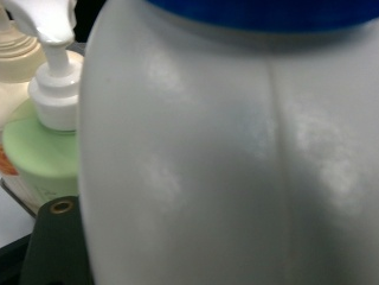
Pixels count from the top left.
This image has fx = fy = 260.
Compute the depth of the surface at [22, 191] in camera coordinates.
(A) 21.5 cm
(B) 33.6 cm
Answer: A
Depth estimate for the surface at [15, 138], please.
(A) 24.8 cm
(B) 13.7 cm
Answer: B
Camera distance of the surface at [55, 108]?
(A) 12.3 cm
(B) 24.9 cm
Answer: A
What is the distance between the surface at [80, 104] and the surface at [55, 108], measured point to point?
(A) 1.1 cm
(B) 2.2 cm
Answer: B
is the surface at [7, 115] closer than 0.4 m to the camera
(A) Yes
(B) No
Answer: A
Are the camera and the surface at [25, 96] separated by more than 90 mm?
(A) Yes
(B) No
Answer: A
